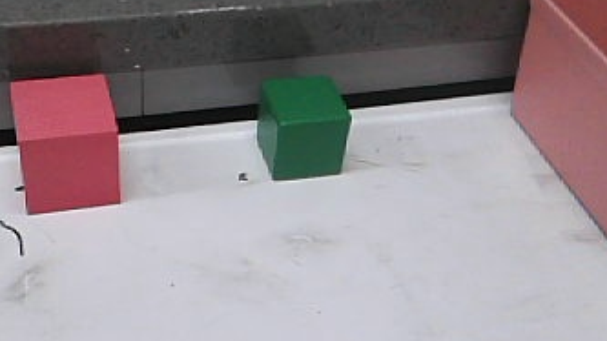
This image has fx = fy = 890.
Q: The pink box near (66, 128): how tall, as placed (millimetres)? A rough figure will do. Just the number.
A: 62
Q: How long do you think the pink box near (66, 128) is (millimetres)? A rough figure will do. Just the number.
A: 81
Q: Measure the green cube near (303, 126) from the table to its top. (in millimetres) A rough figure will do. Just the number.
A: 50
